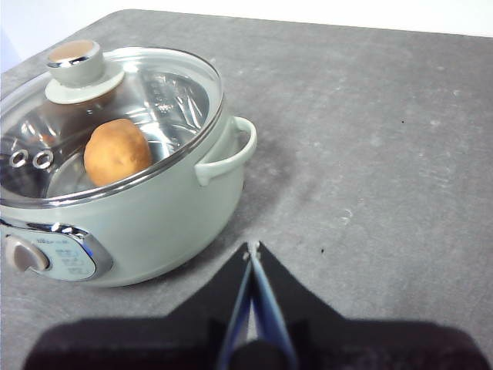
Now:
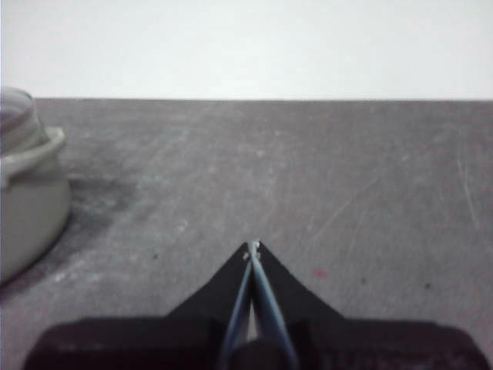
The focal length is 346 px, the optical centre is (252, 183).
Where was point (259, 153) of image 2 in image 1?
[433, 124]
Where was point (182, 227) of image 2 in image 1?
[347, 219]
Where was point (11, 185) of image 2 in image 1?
[210, 181]
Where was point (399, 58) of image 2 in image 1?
out of view
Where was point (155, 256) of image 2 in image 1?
[323, 249]
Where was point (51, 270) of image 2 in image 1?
[229, 244]
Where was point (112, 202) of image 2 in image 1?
[274, 170]
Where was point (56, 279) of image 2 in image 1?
hidden
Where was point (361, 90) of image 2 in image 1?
out of view
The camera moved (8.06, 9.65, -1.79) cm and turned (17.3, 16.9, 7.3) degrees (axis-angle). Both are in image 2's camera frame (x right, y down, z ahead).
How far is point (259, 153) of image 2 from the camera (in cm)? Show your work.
Same point in image 1: (433, 124)
Lens distortion: small
Corrected for the turn = (433, 124) rotated by (-17.3, -16.9, -7.3) degrees = (314, 216)
Disparity in y = 216 − 153 = 63 px
Pixels from centre = 216 − 183 = 33 px
Depth = (focal length × move down − pixels from centre × move ahead) ÷ disparity = (346 × 9.65 − 33 × (-1.79)) ÷ 63 = (3338.9 − (-59.07)) ÷ 63 = 3397.97 ÷ 63 = 53.9 cm
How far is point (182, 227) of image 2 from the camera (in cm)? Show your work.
Same point in image 1: (347, 219)
Lens distortion: small
Corrected for the turn = (347, 219) rotated by (-17.3, -16.9, -7.3) degrees = (256, 322)
Disparity in y = 322 − 227 = 95 px
Pixels from centre = 322 − 183 = 139 px
Depth = (focal length × move down − pixels from centre × move ahead) ÷ disparity = (346 × 9.65 − 139 × (-1.79)) ÷ 95 = (3338.9 − (-248.81)) ÷ 95 = 3587.71 ÷ 95 = 37.8 cm
